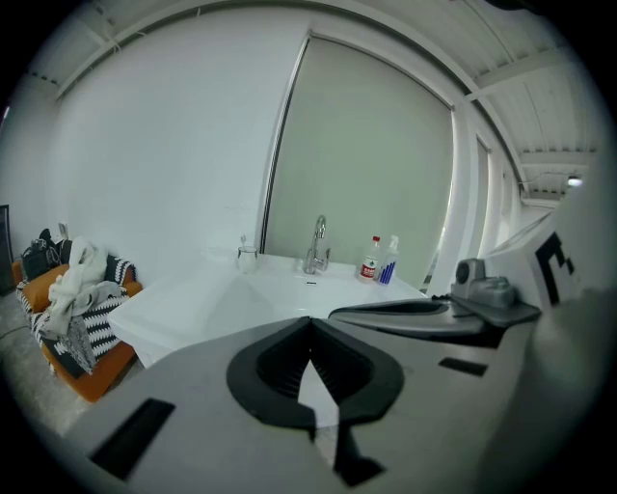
Give me the range from the camera to the surface at (264, 186).
0.641m
How far from the camera would you say the cup at (248, 256) is?
0.521m
Give the depth of the surface at (418, 181) relative to the camera.
0.930m
What distance is the surface at (423, 288) from the camera at?
1.201m
which one closer to camera, the surface at (175, 280) or the surface at (308, 216)?
the surface at (175, 280)
Estimate the true distance between the surface at (308, 216) and the cup at (248, 256).
0.420m
Distance, the surface at (185, 216) to the surface at (175, 280)?
0.339m
How far is the surface at (185, 216) from where the picture was taken?
0.542m
